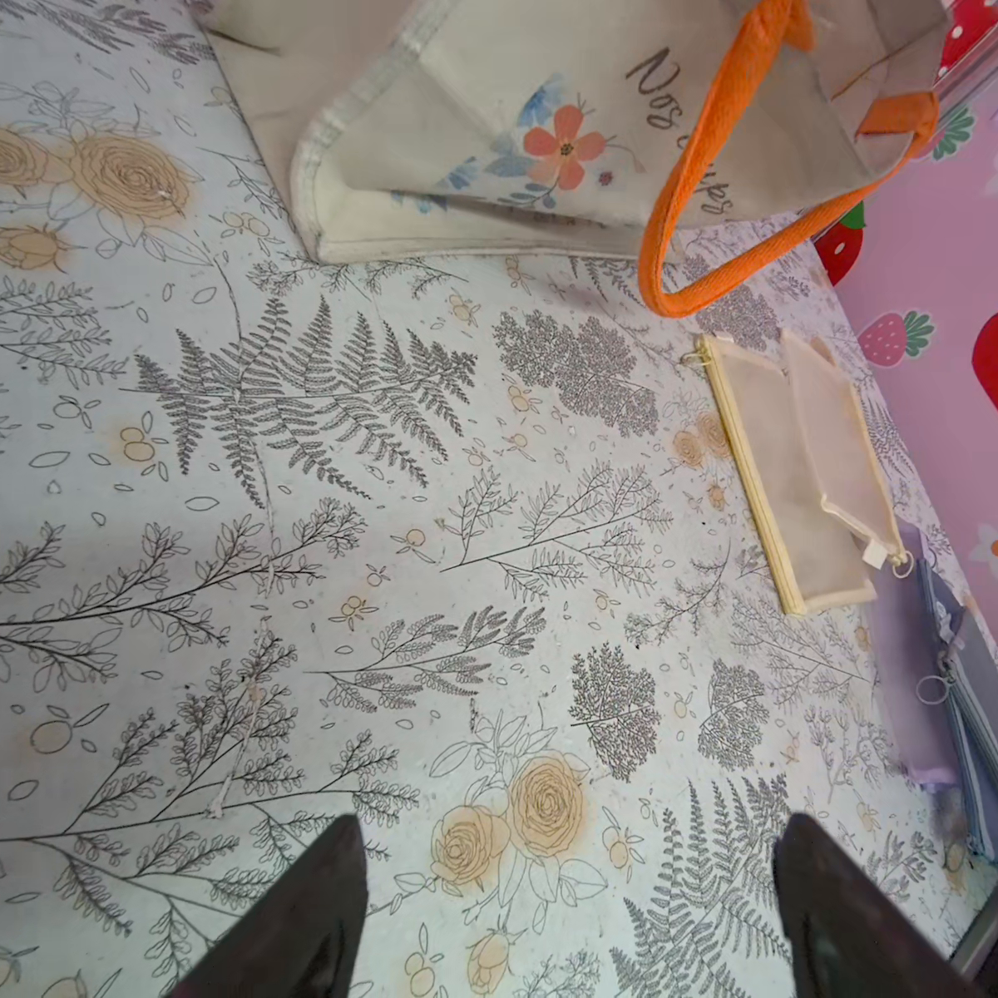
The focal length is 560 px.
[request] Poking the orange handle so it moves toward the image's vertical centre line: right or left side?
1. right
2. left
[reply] 1. right
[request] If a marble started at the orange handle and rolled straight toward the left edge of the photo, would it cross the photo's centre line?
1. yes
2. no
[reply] 1. yes
